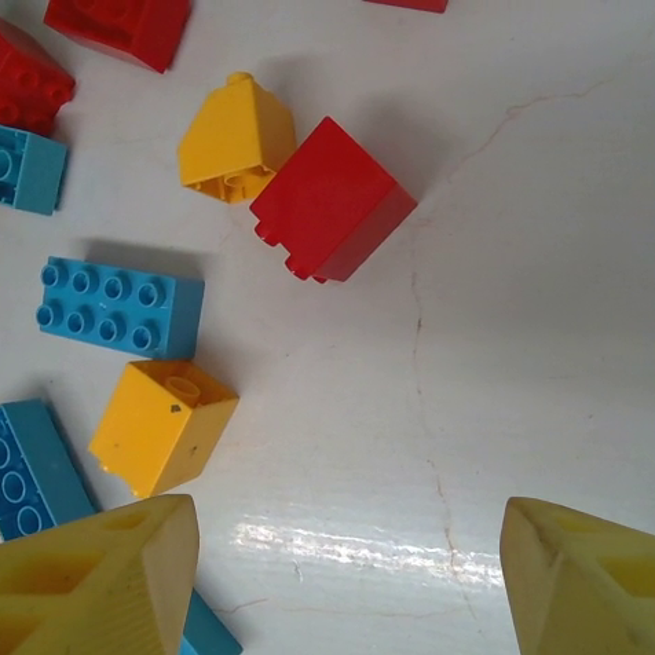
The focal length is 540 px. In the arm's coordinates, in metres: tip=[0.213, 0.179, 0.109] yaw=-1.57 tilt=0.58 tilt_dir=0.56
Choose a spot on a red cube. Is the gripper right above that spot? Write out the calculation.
Red cube: at (332, 205)
Spot straight below the gripper: (441, 432)
Offset right in the picture ≈ -0.028 m
Offset up in the picture ≈ 0.072 m
Picture right, in the arm's axes = (cos(yaw), sin(yaw)) = (cos(-1.57), sin(-1.57)) = (0.001, -1.000)
Picture up, in the arm's axes = (-sin(yaw), cos(yaw)) = (1.000, 0.001)
Move = offset right × picture right + offset up × picture up = -0.028 × (0.001, -1.000) + 0.072 × (1.000, 0.001) = (0.072, 0.028) m
Goal = tip + move = (0.213, 0.179) + (0.072, 0.028) = (0.285, 0.207) m
Distance to move = √(0.072² + 0.028²) = 0.077 m
Lined up (within 0.02 m)? 0.077 ≥ 0.02, so no
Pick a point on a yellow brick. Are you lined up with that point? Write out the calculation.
Yellow brick: at (169, 412)
Spot straight below the gripper: (441, 432)
Offset right in the picture ≈ -0.087 m
Offset up in the picture ≈ 0.006 m
Picture right, in the arm's axes = (cos(yaw), sin(yaw)) = (cos(-1.57), sin(-1.57)) = (0.001, -1.000)
Picture up, in the arm's axes = (-sin(yaw), cos(yaw)) = (1.000, 0.001)
Move = offset right × picture right + offset up × picture up = -0.087 × (0.001, -1.000) + 0.006 × (1.000, 0.001) = (0.006, 0.087) m
Goal = tip + move = (0.213, 0.179) + (0.006, 0.087) = (0.219, 0.266) m
Distance to move = √(0.006² + 0.087²) = 0.087 m
Lined up (within 0.02 m)? 0.087 ≥ 0.02, so no
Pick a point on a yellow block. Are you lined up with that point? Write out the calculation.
Yellow block: at (240, 138)
Spot straight below the gripper: (441, 432)
Offset right in the picture ≈ -0.059 m
Offset up in the picture ≈ 0.096 m
Picture right, in the arm's axes = (cos(yaw), sin(yaw)) = (cos(-1.57), sin(-1.57)) = (0.001, -1.000)
Picture up, in the arm's axes = (-sin(yaw), cos(yaw)) = (1.000, 0.001)
Move = offset right × picture right + offset up × picture up = -0.059 × (0.001, -1.000) + 0.096 × (1.000, 0.001) = (0.096, 0.059) m
Goal = tip + move = (0.213, 0.179) + (0.096, 0.059) = (0.309, 0.238) m
Distance to move = √(0.096² + 0.059²) = 0.113 m
Lined up (within 0.02 m)? 0.113 ≥ 0.02, so no
